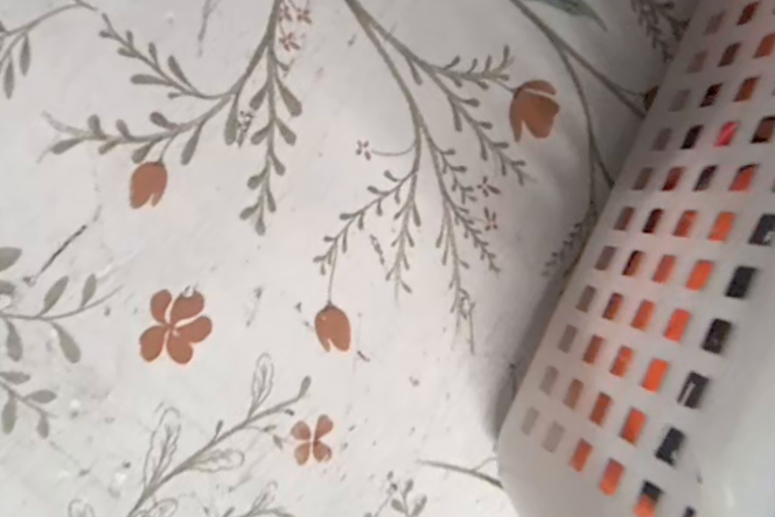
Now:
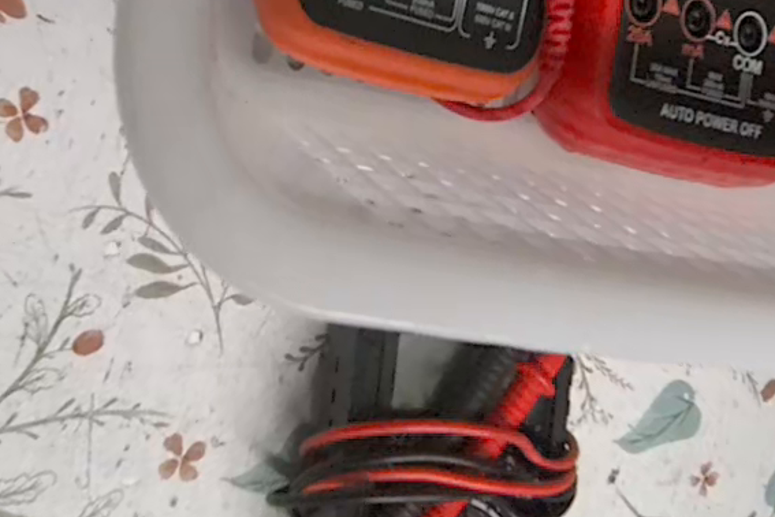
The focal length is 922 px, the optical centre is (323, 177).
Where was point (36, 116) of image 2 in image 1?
[324, 445]
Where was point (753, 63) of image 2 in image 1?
out of view
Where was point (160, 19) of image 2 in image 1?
out of view
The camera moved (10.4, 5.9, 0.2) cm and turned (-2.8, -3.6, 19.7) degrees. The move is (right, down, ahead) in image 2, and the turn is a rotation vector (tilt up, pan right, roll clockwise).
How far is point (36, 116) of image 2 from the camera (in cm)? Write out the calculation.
Same point in image 1: (324, 445)
Lens distortion: small, but non-square pixels can throw off triangulation
Depth by eye ≈ 22.7 cm
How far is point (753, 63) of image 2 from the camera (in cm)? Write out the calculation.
Same point in image 1: out of view, so can't triangulate
Depth by eye ≈ 26.0 cm
